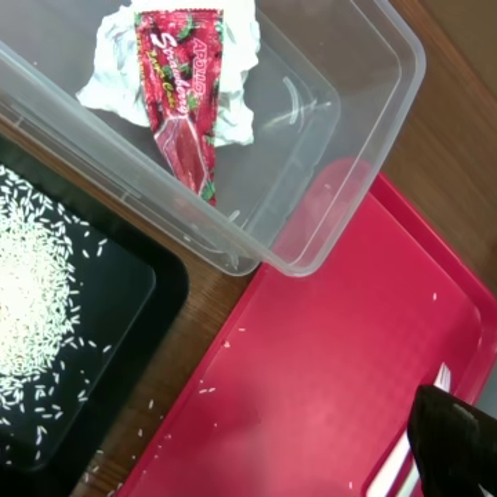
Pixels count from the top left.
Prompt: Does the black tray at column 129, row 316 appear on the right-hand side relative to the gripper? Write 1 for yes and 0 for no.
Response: 0

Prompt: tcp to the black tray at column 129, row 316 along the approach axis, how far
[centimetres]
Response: 20.0 cm.

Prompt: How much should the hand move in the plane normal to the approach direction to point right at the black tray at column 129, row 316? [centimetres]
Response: 4.8 cm left, then 11.5 cm down.

